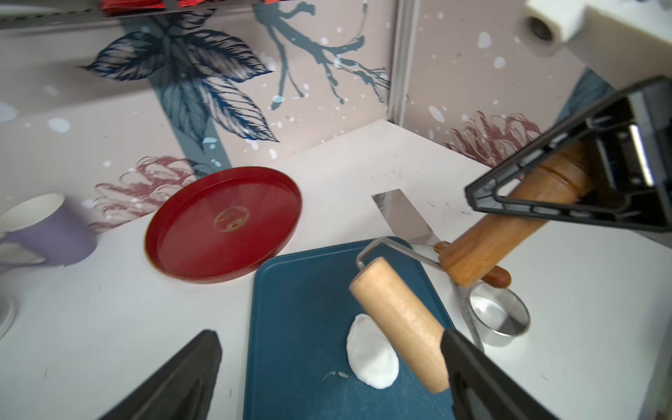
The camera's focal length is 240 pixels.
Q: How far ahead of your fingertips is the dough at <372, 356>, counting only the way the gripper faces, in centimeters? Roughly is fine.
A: ~11 centimeters
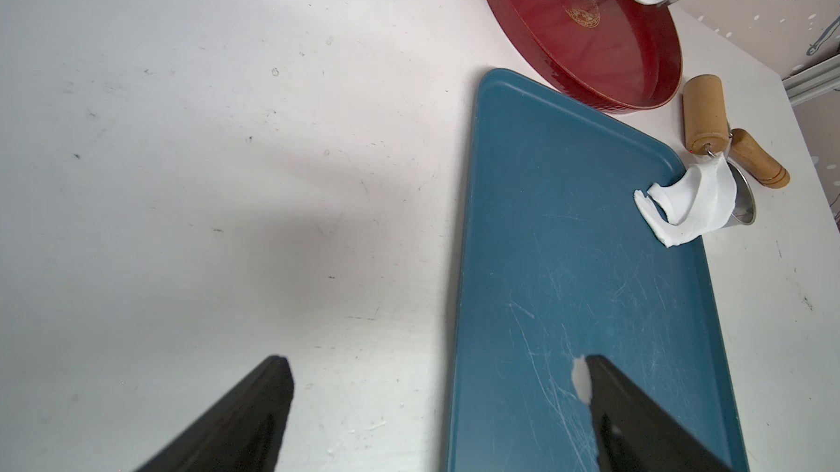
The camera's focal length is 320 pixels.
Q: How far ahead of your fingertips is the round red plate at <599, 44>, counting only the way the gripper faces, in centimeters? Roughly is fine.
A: ~35 centimeters
